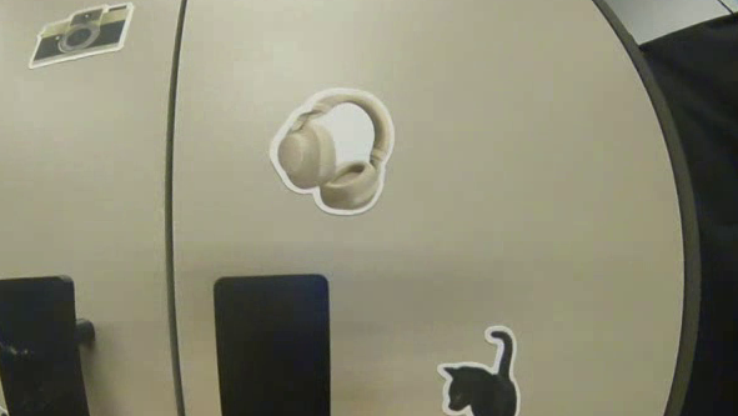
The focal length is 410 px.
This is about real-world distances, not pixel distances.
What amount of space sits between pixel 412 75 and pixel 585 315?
0.148 metres

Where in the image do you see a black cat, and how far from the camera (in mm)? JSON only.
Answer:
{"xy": [485, 391], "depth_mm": 151}

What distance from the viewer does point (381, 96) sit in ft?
0.562

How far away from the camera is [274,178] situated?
15.3 centimetres

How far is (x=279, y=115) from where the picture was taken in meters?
0.160

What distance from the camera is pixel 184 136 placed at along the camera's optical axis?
15.0cm

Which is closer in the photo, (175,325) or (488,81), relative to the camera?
(175,325)

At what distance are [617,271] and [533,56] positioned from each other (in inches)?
5.25

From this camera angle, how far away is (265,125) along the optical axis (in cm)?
15.8

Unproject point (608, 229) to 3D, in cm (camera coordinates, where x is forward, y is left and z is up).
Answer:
(18.3, -12.6, -0.3)

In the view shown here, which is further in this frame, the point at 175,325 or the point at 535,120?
the point at 535,120

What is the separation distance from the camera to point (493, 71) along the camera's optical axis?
0.188m

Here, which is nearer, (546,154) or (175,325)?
(175,325)

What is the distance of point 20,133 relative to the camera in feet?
0.445

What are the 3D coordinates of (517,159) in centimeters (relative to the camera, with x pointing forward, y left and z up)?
(17.8, -7.0, 2.8)

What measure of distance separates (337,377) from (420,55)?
167mm

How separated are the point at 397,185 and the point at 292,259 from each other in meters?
0.054

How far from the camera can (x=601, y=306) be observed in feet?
0.568
